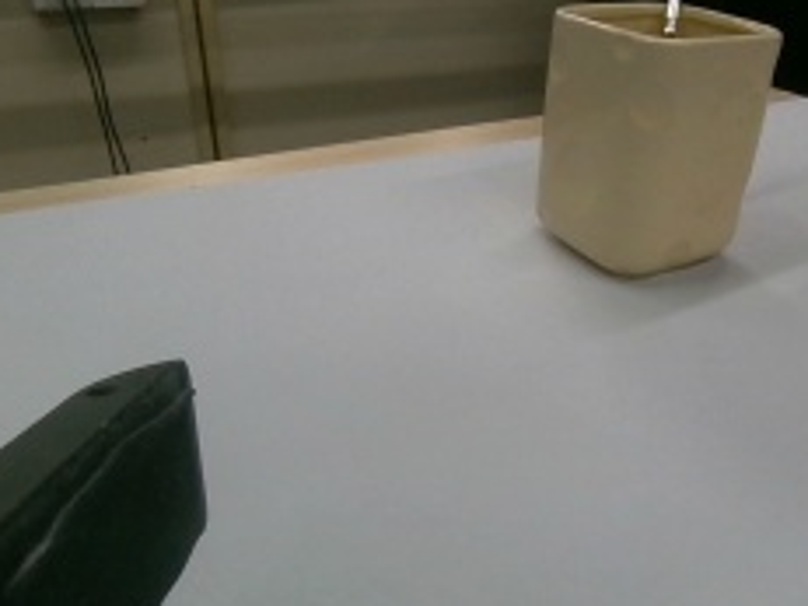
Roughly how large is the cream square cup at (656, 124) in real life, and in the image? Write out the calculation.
Actual span ~ 10.1 cm
Endpoints: (640, 273), (666, 40)
Apparent span = sqrt((666 - 640)**2 + (273 - 40)**2) = 234 px
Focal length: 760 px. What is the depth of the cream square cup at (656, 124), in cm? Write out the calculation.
Depth = focal length * actual span / apparent span = 760 * 10.1 / 234 = 32.8 cm
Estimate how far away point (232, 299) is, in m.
0.33
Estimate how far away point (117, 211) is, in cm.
39.2
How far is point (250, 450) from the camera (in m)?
0.25
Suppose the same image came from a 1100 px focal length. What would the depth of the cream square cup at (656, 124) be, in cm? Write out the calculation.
Depth = focal length * actual span / apparent span = 1100 * 10.1 / 234 = 47.5 cm
